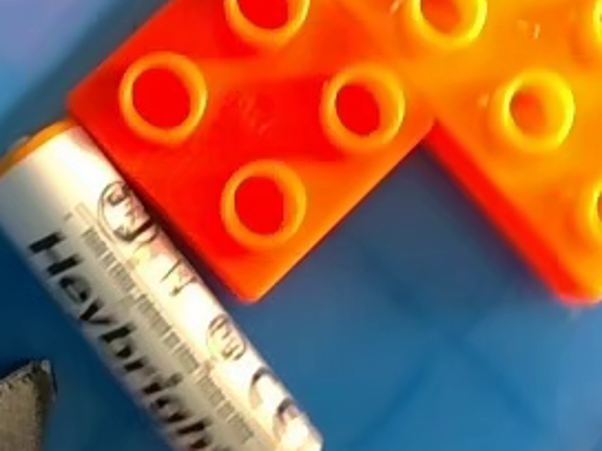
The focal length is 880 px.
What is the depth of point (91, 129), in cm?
9.5
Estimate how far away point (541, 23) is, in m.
0.100
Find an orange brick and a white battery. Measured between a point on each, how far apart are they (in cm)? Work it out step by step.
Orange brick: at (585, 122), depth ≈ 10.1 cm
White battery: at (162, 332), depth ≈ 9.3 cm
Difference across the image ≈ 5.4 cm
Depth difference = 10.1 − 9.3 = 0.8 cm
Straight-line distance = √(difference across the image² + depth difference²) = √(5.4² + 0.8²) = 5.5 cm
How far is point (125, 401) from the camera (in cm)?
10.8
